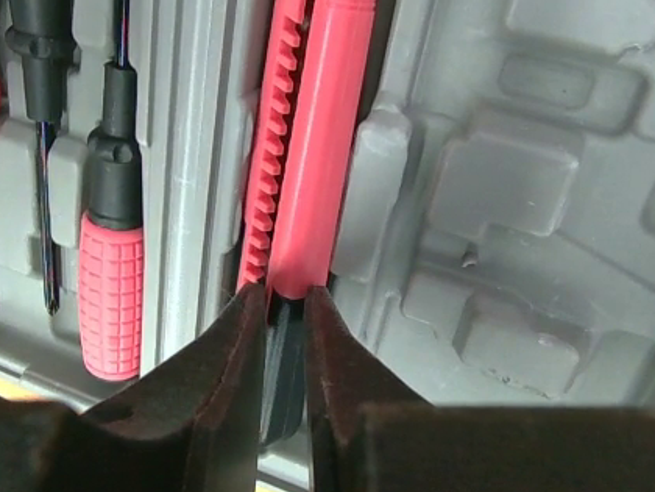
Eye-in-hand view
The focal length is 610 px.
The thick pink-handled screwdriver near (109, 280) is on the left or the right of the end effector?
Left!

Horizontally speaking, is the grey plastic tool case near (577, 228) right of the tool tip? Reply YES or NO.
YES.

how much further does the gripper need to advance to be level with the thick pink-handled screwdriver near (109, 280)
Approximately 14 millimetres.

